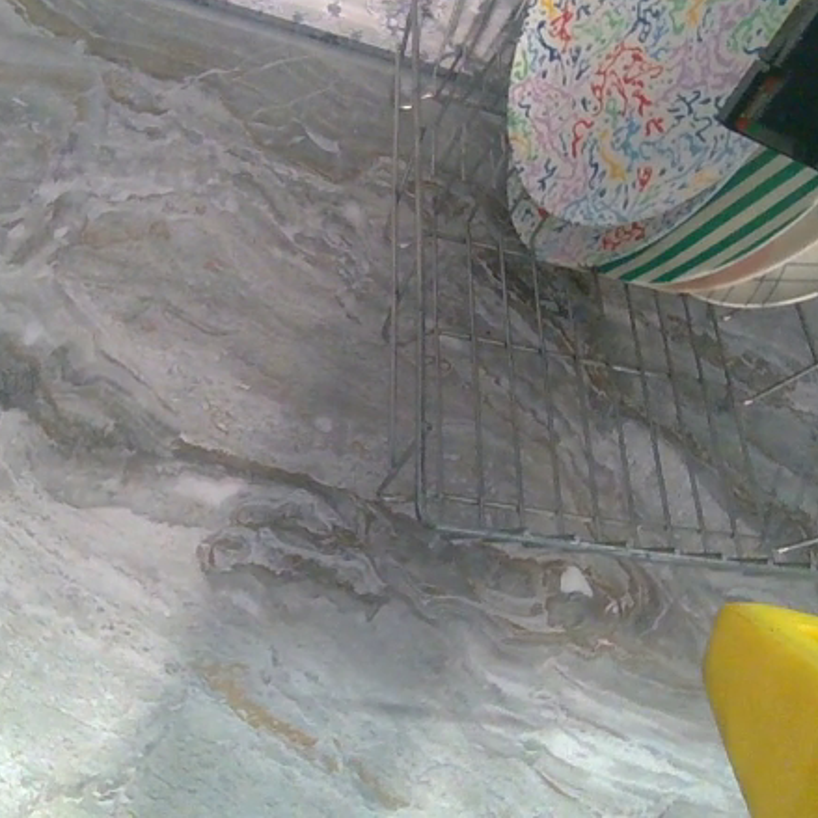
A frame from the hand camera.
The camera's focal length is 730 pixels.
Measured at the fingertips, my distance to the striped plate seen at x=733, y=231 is 44.4 cm.
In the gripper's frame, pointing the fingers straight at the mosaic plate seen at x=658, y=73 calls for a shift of 18.0 cm to the right and 4.7 cm up.
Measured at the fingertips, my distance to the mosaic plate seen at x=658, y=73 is 42.1 cm.
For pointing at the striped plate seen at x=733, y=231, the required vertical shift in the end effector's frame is down.
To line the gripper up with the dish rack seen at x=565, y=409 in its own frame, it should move 15.5 cm to the right and 16.7 cm down.
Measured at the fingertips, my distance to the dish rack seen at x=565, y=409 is 43.8 cm.
